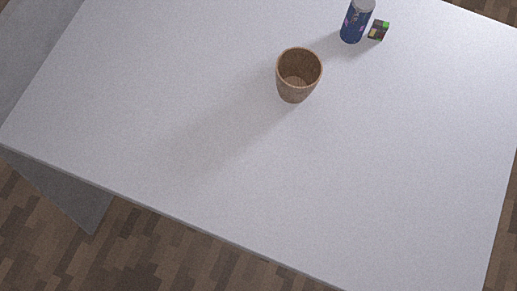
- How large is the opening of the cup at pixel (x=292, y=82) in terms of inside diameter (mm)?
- about 92mm
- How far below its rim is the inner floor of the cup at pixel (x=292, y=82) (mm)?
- about 98mm
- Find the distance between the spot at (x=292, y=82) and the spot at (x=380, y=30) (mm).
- about 241mm
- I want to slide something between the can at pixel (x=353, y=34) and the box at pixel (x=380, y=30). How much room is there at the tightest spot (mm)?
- about 15mm
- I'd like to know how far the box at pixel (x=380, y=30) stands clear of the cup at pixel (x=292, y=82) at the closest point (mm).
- about 184mm
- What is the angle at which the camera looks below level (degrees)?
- about 68°
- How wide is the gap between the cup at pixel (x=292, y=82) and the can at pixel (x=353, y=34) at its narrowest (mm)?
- about 129mm
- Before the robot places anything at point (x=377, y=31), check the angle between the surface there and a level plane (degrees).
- about 90°
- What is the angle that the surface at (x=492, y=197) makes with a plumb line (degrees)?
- about 90°
